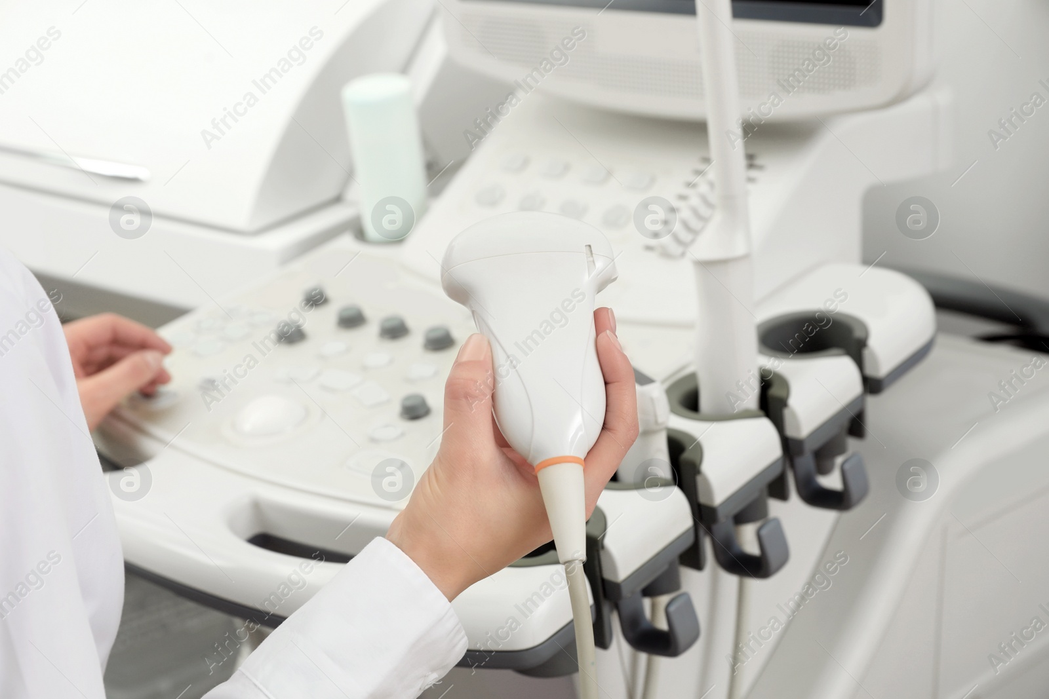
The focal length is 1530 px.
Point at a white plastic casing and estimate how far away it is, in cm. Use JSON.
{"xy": [541, 344], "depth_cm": 68.6}
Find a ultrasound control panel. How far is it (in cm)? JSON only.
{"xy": [307, 378], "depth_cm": 95.3}
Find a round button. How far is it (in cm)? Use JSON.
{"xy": [269, 416], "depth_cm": 90.7}
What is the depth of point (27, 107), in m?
1.281
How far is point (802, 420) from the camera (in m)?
0.853
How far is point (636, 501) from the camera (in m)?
0.788
